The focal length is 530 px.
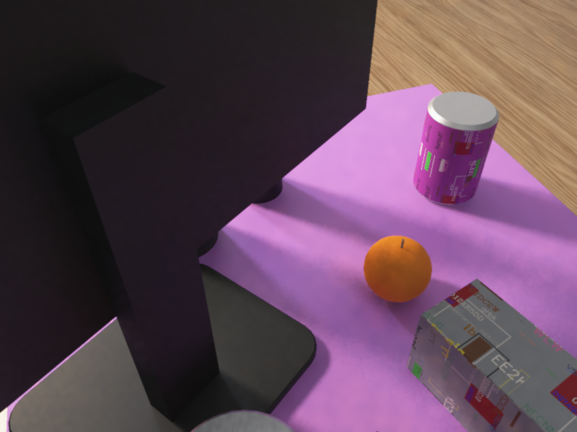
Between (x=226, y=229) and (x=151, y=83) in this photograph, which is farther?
(x=226, y=229)

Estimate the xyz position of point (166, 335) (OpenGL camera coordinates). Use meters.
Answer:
(-0.082, -0.081, -0.354)

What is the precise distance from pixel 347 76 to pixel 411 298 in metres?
0.210

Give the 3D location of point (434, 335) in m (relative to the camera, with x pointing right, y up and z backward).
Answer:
(0.111, -0.091, -0.401)

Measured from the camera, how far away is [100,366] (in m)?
0.450

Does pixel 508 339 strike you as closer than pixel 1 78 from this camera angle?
No

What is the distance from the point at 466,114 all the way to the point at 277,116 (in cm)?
24.5

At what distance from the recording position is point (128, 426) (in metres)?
0.411

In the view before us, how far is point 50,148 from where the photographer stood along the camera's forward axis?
0.819 ft

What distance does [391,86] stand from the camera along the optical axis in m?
2.113

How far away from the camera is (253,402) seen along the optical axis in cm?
42.5

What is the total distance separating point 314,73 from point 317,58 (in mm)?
11

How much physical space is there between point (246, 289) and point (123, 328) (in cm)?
17.7

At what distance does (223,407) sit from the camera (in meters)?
0.422

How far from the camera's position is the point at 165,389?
0.383 m

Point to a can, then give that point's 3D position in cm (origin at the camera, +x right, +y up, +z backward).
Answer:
(454,147), at (17.4, 7.2, -55.1)

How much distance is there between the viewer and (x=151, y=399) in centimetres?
41.2

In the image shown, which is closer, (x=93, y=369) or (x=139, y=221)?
(x=139, y=221)
